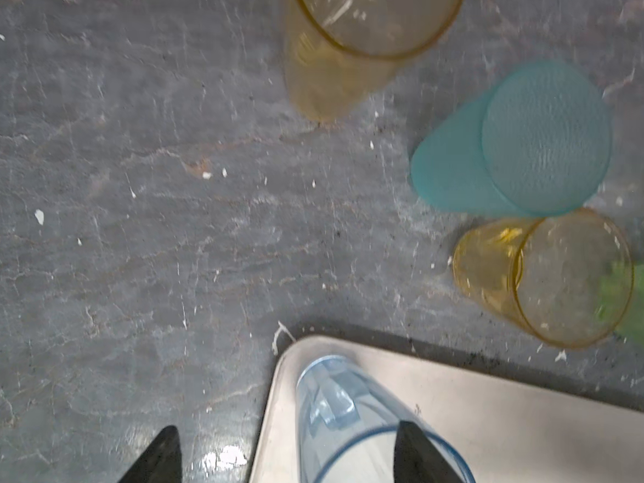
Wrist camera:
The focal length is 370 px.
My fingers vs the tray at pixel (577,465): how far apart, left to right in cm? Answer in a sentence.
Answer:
Taken left-right from the claw, the tray is located 26.0 cm right.
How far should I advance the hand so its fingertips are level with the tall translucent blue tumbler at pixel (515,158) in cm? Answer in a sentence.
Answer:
Moving straight along its axis, the tool tip reaches the level of the tall translucent blue tumbler at pixel (515,158) after 13.8 cm.
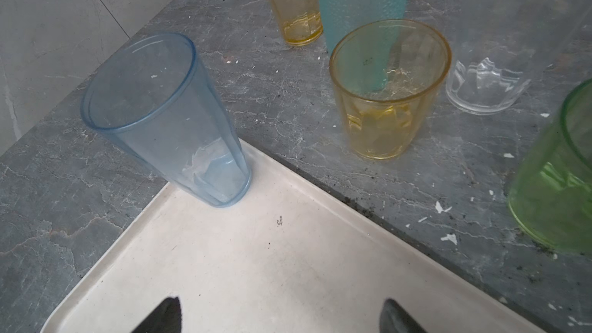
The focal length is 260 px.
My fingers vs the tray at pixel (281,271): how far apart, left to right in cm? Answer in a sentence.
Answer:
Taken left-right from the claw, the tray is located 0.4 cm right.
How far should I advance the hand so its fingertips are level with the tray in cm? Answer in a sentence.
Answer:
Moving straight along its axis, the tool tip reaches the level of the tray after 9.8 cm.
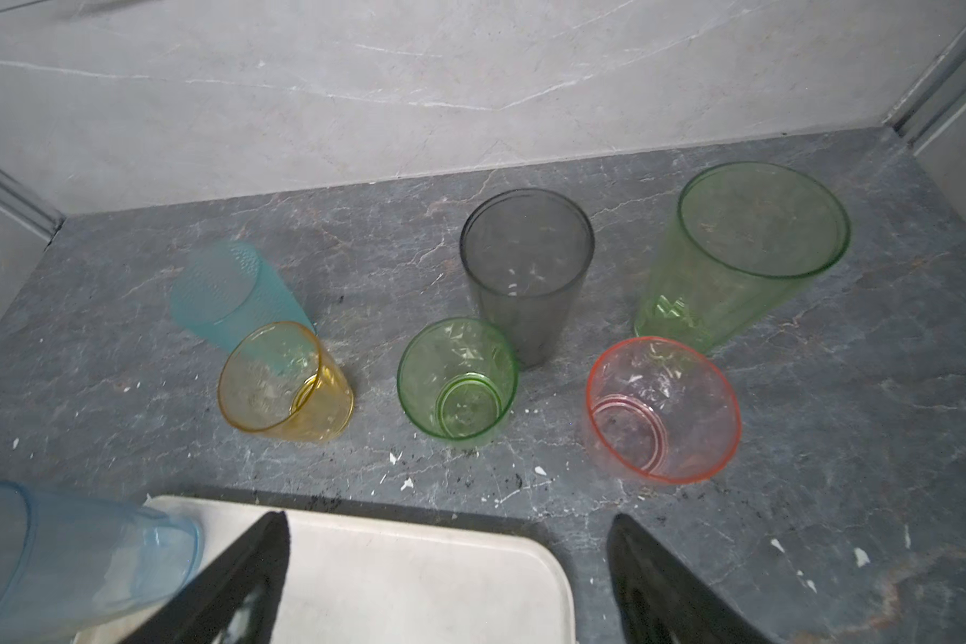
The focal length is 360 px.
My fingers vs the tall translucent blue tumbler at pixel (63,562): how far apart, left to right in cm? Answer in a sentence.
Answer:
Taken left-right from the claw, the tall translucent blue tumbler at pixel (63,562) is located 21.5 cm left.
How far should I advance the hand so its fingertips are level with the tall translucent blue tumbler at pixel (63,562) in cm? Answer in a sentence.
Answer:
Moving straight along its axis, the tool tip reaches the level of the tall translucent blue tumbler at pixel (63,562) after 6.5 cm.
